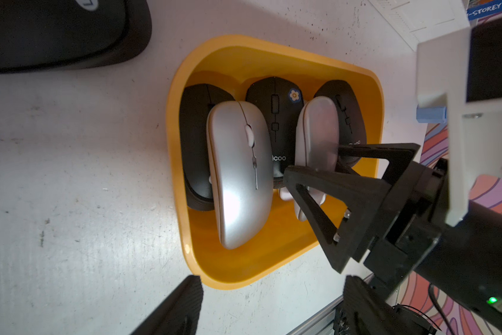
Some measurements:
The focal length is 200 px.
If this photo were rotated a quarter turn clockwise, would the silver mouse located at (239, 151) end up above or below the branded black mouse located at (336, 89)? above
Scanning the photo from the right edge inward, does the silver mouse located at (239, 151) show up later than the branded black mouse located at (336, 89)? yes
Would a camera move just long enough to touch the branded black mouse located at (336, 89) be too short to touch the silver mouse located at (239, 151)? no
